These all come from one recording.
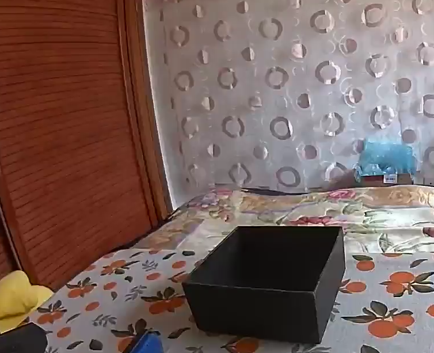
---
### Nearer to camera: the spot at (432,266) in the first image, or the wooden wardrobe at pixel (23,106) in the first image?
spot at (432,266) in the first image

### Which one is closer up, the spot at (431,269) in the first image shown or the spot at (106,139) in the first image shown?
spot at (431,269) in the first image shown

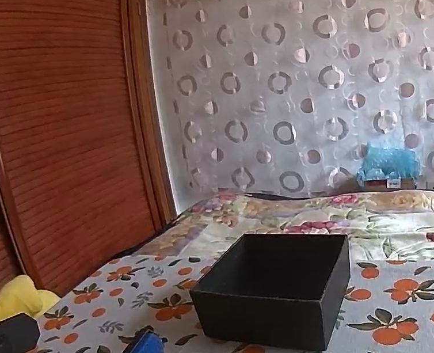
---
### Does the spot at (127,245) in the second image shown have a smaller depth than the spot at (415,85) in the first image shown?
Yep

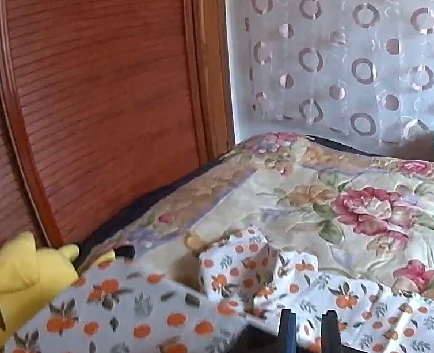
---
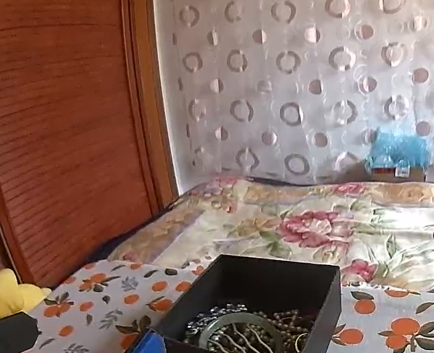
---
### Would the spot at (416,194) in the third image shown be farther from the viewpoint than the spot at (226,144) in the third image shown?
Nope

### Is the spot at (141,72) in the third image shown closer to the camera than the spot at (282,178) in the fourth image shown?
Yep

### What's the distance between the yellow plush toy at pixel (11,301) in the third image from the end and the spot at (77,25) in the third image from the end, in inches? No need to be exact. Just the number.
37

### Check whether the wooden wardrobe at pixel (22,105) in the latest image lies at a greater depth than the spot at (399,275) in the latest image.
Yep

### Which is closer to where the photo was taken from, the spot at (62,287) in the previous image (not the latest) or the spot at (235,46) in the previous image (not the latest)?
spot at (62,287) in the previous image (not the latest)

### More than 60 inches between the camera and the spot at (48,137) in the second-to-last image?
Nope

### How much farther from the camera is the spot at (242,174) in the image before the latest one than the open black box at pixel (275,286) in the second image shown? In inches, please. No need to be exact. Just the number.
32

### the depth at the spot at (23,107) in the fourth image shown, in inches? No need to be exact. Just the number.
37

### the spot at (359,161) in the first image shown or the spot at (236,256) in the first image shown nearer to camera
spot at (236,256) in the first image shown

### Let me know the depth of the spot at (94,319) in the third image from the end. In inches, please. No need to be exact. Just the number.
16

